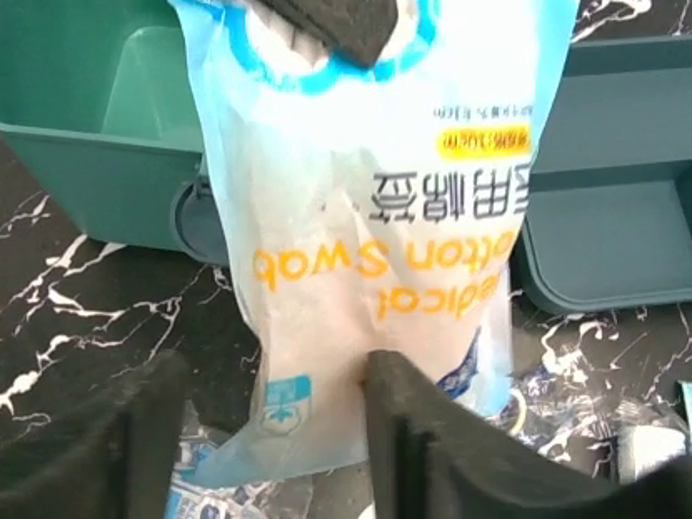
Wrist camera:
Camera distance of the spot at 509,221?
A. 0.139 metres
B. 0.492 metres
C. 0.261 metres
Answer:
A. 0.139 metres
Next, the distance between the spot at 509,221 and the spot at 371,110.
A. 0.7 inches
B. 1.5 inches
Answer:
B. 1.5 inches
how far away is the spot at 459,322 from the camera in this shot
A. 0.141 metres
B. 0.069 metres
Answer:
A. 0.141 metres
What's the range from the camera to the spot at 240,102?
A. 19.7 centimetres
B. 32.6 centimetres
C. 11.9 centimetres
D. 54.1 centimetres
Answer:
C. 11.9 centimetres
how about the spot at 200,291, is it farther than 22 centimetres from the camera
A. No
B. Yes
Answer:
B. Yes
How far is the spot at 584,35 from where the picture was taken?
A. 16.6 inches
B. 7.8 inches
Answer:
A. 16.6 inches
